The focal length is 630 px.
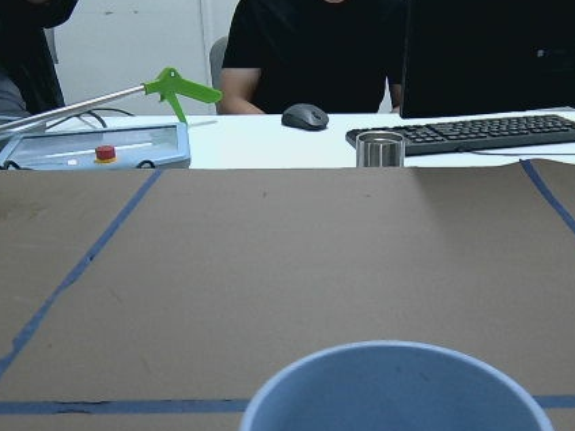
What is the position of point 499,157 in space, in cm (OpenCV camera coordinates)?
(36.1, -10.0, 105.5)

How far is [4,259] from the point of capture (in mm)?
509

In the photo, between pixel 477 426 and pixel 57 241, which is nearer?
pixel 477 426

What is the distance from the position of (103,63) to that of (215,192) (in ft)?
6.936

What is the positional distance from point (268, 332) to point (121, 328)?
9.4 cm

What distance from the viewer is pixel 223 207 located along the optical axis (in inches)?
23.48

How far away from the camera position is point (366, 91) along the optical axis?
5.236ft

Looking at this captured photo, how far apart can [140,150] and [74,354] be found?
27.47 inches

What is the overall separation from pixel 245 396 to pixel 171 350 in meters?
0.067

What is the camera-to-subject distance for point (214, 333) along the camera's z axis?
39.5 cm

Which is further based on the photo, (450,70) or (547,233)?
(450,70)

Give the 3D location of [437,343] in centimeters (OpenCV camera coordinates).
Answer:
(9.1, 7.8, 37.3)

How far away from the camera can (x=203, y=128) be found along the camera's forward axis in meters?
1.291

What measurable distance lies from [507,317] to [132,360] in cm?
23.6

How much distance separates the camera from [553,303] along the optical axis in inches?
16.10

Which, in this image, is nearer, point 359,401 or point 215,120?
point 359,401

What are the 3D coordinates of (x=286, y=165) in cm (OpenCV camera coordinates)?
(-0.2, -8.3, 104.8)

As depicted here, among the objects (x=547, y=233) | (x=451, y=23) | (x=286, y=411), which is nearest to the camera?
(x=286, y=411)

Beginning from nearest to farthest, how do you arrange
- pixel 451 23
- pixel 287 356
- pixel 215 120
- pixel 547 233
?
1. pixel 287 356
2. pixel 547 233
3. pixel 451 23
4. pixel 215 120

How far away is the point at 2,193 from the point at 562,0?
65.6 cm

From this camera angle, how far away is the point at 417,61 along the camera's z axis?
0.718m

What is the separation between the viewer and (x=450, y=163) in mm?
1030

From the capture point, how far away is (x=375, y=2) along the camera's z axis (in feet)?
5.113
